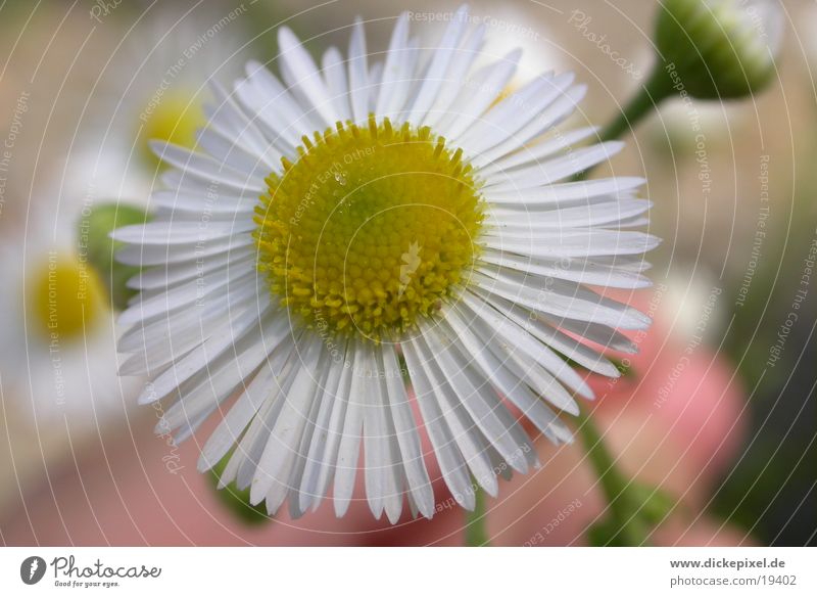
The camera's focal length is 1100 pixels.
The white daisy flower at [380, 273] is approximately 0.7 inches in width.
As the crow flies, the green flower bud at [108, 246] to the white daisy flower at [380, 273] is 0.4 inches.
